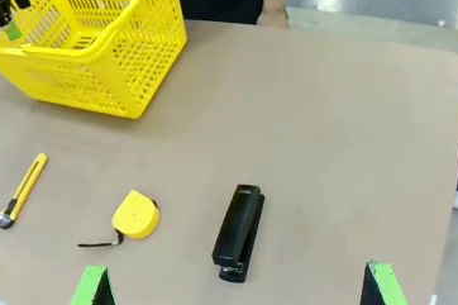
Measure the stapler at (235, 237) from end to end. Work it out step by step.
Actual span ≈ 12.1 cm
Edge pixels: (225, 280), (249, 185)
Span in the image = √((249 - 225)² + (280 - 185)²) = 98 px
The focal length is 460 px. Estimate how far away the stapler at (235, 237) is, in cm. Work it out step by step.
Distance = focal length · actual span / span in the image = 460 · 12.1 / 98 = 56.8 cm
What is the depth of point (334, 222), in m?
0.553
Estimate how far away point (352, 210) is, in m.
0.554
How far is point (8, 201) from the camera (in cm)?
70.8
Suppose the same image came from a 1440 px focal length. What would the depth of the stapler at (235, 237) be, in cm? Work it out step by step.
Distance = focal length · actual span / span in the image = 1440 · 12.1 / 98 = 177.8 cm
